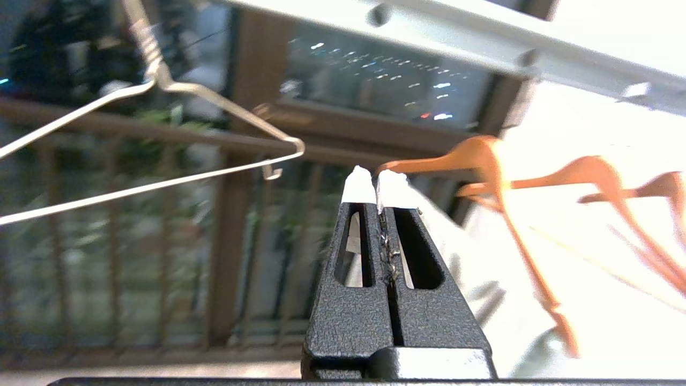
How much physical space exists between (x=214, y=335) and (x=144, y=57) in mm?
894

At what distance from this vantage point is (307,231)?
1.06 m

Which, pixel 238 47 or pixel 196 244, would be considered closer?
pixel 238 47

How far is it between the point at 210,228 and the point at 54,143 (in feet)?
1.34

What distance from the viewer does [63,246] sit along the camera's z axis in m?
0.92

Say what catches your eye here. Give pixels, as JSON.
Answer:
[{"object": "rail", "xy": [482, 47]}, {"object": "hanger", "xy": [155, 69]}]

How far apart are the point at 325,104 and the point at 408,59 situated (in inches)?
9.17

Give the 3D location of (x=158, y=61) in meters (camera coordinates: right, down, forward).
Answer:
(-0.399, -0.290, 0.737)

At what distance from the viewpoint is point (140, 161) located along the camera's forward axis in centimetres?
83.9

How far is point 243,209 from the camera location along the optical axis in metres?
0.97

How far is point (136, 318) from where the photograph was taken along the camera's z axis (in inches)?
43.51

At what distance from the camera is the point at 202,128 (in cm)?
82.5

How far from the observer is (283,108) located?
0.82 m

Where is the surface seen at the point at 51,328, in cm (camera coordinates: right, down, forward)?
(-90.2, 40.8, 105.6)

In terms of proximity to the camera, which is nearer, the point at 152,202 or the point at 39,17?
the point at 39,17

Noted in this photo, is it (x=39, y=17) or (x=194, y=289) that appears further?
(x=194, y=289)

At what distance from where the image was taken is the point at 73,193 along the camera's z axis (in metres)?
0.85

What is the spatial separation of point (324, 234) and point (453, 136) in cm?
48.0
